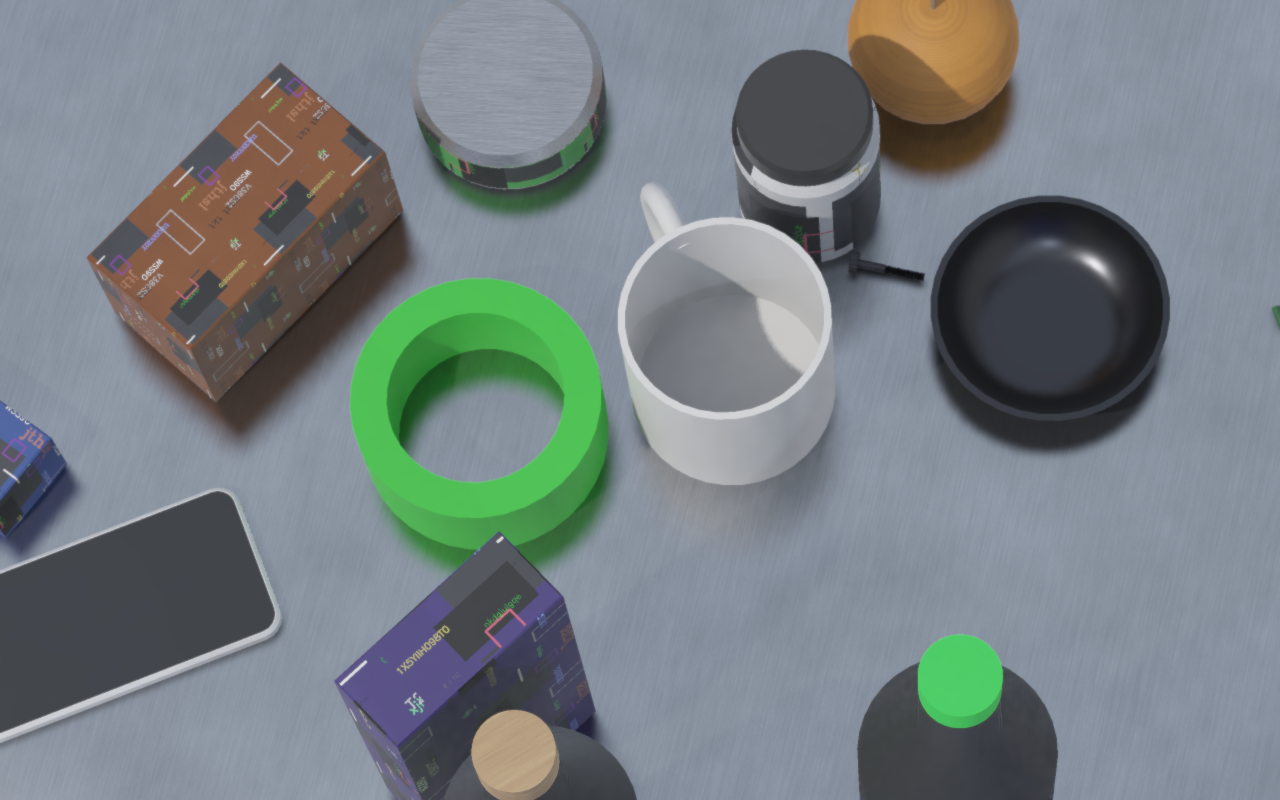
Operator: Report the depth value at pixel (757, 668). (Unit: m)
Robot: Close to 1.88 m.
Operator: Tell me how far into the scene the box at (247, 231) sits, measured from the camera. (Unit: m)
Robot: The camera is 1.88 m from the box at (247, 231).
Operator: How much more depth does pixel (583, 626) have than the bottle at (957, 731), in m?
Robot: Close to 0.31 m.
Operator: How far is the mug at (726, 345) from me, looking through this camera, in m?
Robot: Estimated at 1.92 m.
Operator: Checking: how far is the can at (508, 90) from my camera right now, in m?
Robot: It's 1.93 m away.
